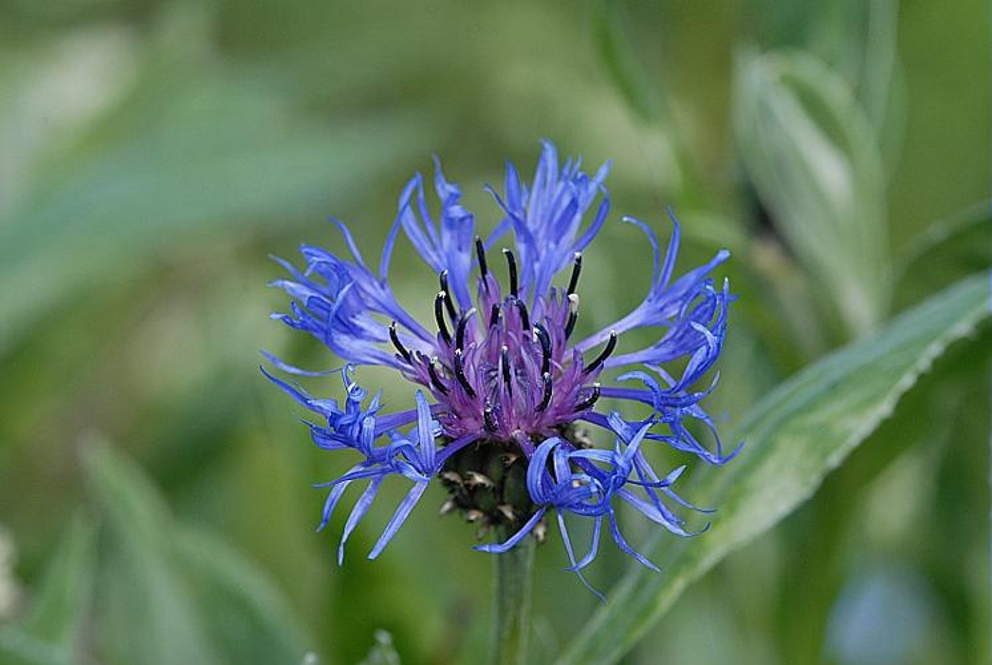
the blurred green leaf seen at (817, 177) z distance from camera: 32cm
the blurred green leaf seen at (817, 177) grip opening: 2cm
